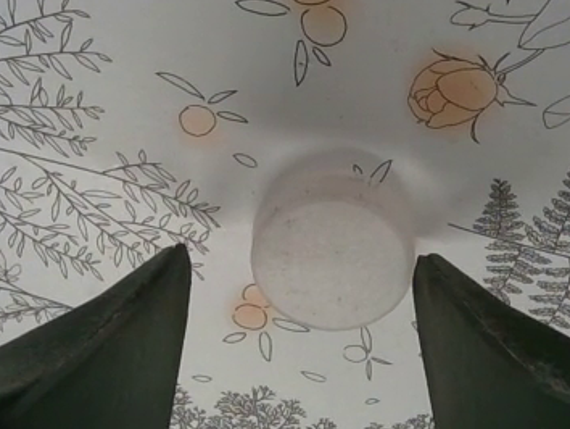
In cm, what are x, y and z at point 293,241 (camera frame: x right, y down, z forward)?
(0.2, 0.6, 14.3)

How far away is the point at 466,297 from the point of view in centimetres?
10.9

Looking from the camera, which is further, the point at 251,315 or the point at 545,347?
the point at 251,315

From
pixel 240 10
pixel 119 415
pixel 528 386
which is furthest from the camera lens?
pixel 240 10

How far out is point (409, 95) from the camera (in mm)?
139

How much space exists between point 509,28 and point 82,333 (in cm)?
10.1

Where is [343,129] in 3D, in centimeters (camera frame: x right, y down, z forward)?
(1.4, -2.0, 14.5)

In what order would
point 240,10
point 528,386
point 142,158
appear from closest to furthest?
1. point 528,386
2. point 240,10
3. point 142,158

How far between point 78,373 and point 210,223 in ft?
0.275

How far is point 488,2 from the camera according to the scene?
127 millimetres

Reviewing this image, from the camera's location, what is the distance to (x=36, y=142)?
154 mm

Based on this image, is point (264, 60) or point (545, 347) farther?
point (264, 60)

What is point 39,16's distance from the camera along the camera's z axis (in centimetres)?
13.7

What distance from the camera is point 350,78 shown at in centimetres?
13.8

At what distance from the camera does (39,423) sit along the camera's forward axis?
0.225ft

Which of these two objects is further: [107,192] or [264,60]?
[107,192]

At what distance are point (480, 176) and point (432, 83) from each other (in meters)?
0.027

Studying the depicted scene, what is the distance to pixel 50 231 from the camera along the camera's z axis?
167 millimetres

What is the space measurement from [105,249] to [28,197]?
0.92 inches

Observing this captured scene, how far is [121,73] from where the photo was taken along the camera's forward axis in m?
0.143

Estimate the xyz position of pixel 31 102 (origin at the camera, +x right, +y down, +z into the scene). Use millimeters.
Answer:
(-59, -26, 148)

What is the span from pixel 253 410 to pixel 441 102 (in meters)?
0.111
